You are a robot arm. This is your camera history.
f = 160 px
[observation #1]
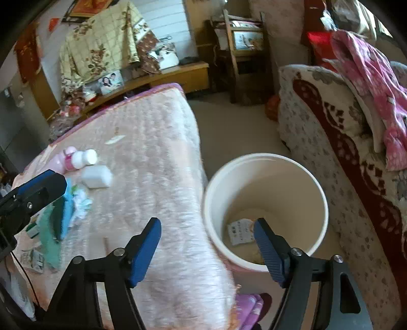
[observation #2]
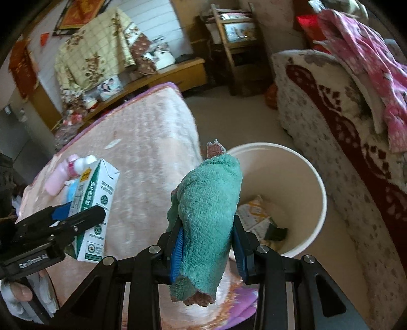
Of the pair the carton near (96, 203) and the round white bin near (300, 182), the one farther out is the round white bin.
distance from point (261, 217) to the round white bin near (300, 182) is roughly 18 cm
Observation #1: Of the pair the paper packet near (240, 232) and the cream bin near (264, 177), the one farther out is the paper packet.
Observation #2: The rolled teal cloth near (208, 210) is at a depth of 10 cm.
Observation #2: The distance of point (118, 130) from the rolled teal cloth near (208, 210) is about 50 cm.
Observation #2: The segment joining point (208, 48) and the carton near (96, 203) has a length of 176 cm.
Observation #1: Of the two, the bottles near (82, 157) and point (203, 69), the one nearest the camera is the bottles near (82, 157).
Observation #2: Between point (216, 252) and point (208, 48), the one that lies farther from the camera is point (208, 48).
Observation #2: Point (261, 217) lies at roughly 46 cm from the camera.
